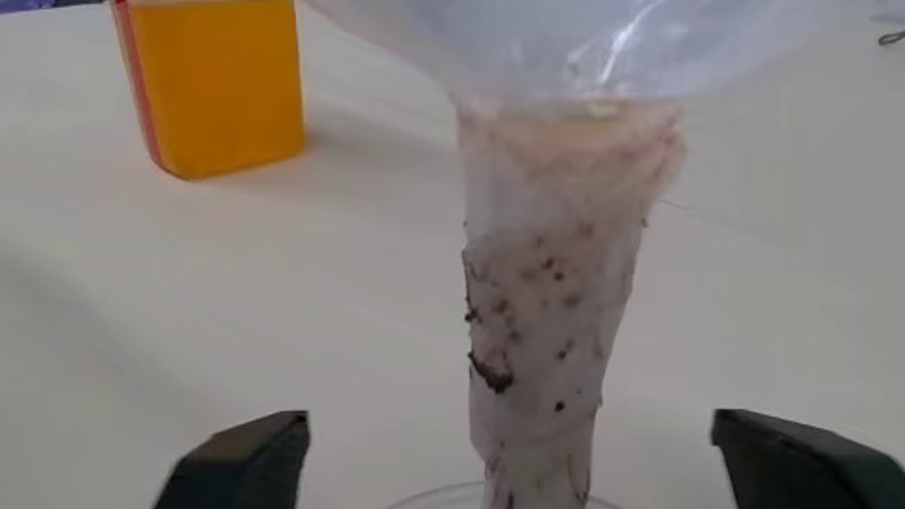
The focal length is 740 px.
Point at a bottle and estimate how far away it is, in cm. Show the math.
Location: (206, 14)
Opposite edges: (123, 50), (292, 11)
Span in pixels = sqrt((292 - 123)^2 + (50 - 11)^2) = 173 px
Actual span: about 6.4 cm
Depth = focal length * actual span / span in pixels = 740 * 6.4 / 173 = 27.4 cm
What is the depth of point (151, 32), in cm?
24.5
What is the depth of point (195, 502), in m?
0.073
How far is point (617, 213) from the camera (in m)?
0.063
